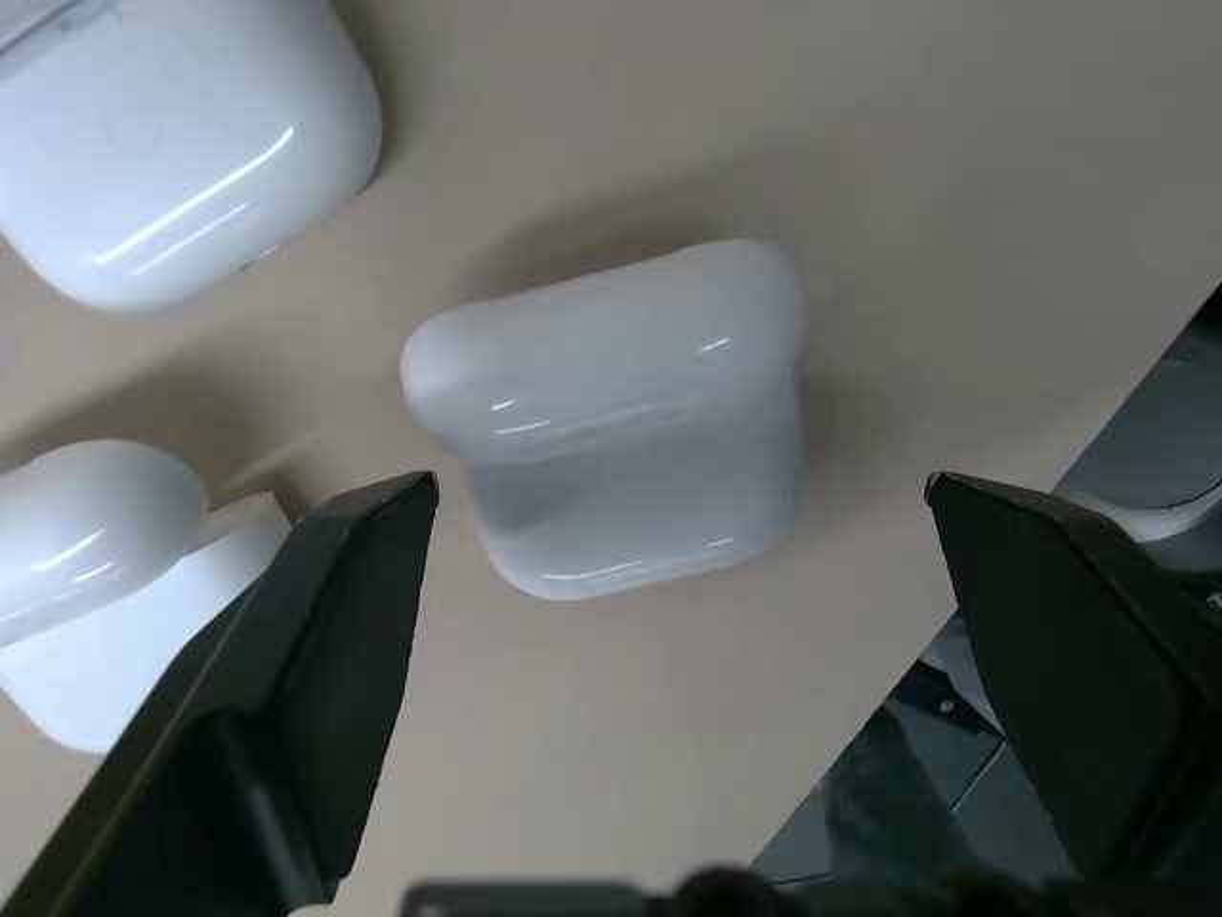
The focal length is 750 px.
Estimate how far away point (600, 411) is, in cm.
9.5
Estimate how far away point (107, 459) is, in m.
0.094
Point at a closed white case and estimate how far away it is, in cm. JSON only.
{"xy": [611, 440], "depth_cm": 10.1}
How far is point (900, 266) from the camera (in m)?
0.110
